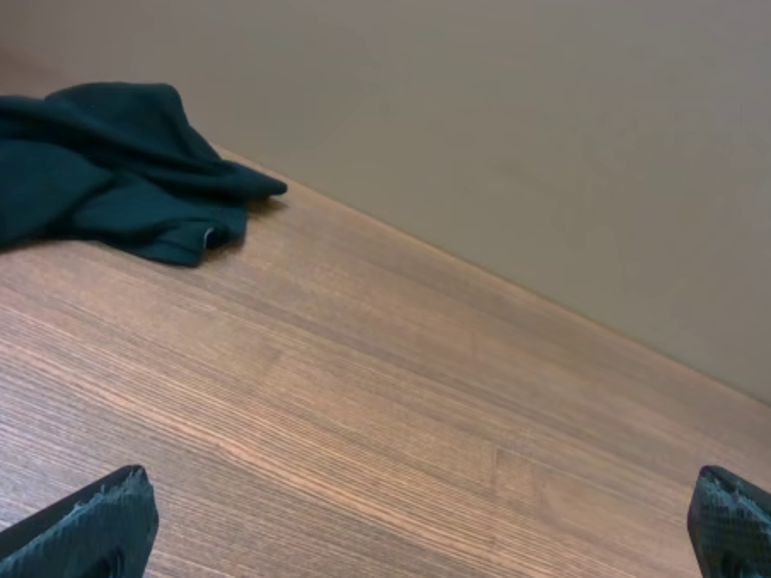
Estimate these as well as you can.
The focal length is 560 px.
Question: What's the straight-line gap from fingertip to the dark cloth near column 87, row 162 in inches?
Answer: Around 16.1 in

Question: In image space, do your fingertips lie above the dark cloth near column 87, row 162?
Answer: No

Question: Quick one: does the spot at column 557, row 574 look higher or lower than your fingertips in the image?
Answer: Lower

